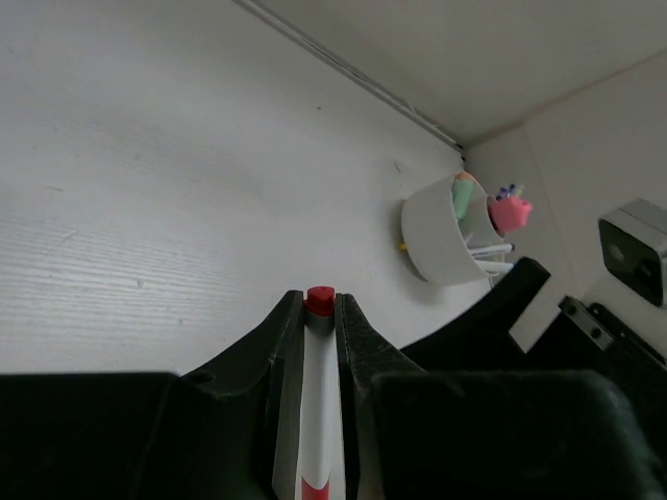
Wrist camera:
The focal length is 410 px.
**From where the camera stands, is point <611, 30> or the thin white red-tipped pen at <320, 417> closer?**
thin white red-tipped pen at <320, 417>

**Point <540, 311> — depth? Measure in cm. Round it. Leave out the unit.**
77

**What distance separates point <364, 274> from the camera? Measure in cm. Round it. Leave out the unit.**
49

